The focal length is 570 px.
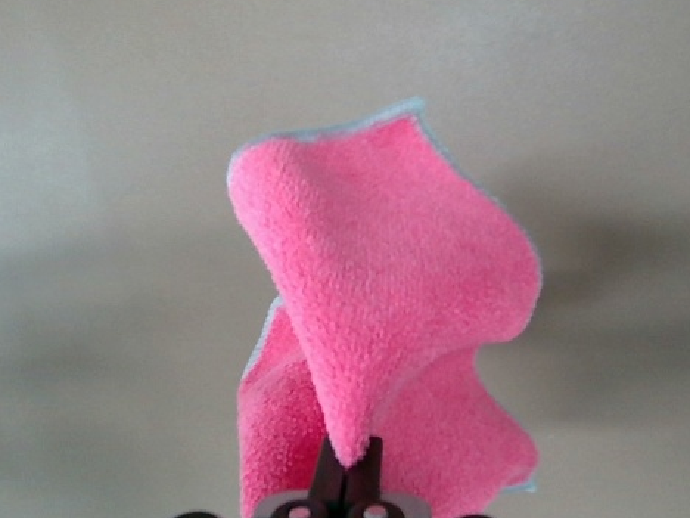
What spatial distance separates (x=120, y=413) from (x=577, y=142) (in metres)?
0.500

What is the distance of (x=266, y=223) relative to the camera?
16.3 cm

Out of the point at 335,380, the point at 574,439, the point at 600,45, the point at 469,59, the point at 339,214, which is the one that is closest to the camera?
the point at 335,380

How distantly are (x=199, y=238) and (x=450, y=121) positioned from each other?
0.777ft

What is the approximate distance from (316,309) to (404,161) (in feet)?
0.215

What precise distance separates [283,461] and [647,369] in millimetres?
332

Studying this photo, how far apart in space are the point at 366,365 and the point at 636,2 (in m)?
0.320

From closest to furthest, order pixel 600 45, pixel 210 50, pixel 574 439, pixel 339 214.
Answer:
pixel 339 214 → pixel 600 45 → pixel 574 439 → pixel 210 50

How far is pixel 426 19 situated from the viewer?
390 millimetres

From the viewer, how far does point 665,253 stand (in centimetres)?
37.0

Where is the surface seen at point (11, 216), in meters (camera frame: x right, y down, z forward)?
(-0.326, -0.042, 0.584)

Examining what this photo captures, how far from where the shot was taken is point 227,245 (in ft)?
1.610

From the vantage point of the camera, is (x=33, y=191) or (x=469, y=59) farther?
(x=33, y=191)

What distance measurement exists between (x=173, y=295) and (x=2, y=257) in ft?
0.684

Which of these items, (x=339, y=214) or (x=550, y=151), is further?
(x=550, y=151)

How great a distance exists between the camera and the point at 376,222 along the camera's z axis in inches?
6.75

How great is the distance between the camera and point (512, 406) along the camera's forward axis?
17.29 inches

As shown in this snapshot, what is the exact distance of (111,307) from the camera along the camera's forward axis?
0.560 metres

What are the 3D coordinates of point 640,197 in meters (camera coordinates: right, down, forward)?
(0.198, -0.042, 0.366)

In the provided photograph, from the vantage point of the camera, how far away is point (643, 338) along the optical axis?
15.31 inches

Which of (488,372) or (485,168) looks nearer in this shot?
(485,168)

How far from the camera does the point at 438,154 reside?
0.640 feet

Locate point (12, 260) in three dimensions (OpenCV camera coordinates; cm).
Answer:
(-33.2, 0.2, 59.8)
